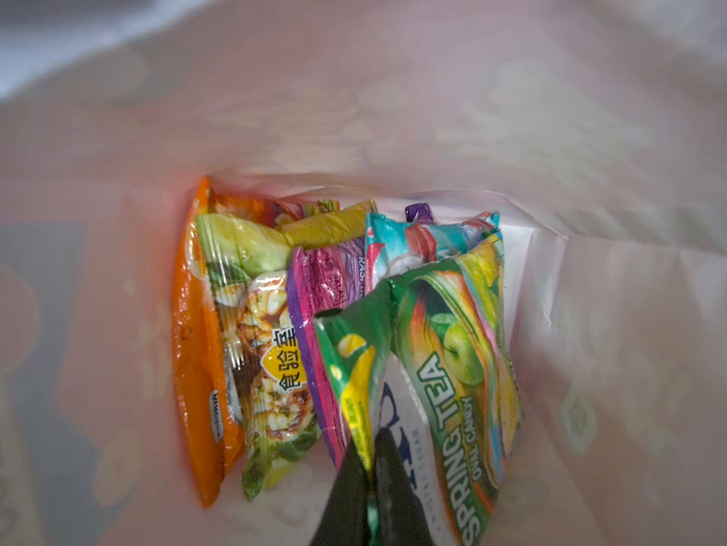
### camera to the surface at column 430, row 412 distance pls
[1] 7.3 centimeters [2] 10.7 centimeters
[2]

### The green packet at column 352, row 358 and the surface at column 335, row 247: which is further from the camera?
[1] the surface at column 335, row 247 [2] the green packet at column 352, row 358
[1]

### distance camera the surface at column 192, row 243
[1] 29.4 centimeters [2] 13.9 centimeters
[2]

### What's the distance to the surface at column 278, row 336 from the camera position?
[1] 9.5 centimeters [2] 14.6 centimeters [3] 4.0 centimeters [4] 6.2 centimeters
[2]

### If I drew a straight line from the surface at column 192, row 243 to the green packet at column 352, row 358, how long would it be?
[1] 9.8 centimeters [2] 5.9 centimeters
[1]

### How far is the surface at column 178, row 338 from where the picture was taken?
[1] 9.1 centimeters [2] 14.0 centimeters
[2]

